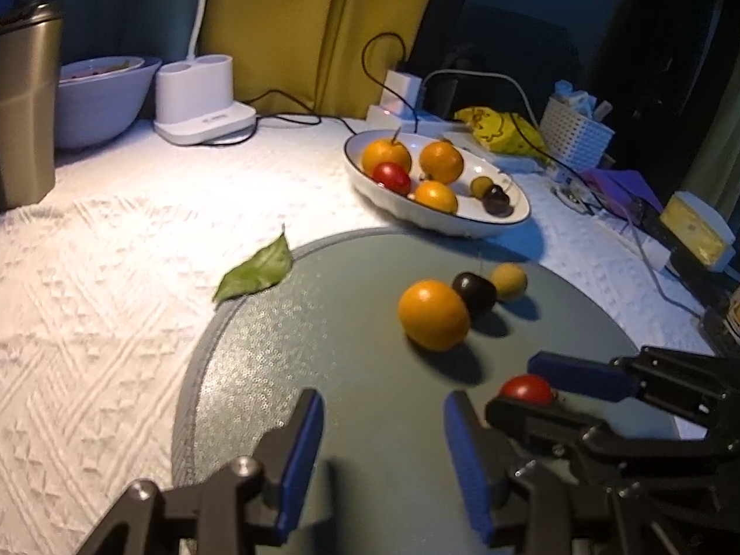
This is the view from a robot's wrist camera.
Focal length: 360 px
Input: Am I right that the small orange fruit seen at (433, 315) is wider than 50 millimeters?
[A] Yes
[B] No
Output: B
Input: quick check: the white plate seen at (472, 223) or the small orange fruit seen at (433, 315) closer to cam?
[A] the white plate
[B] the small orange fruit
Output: B
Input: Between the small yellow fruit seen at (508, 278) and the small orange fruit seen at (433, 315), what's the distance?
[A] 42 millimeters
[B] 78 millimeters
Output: B
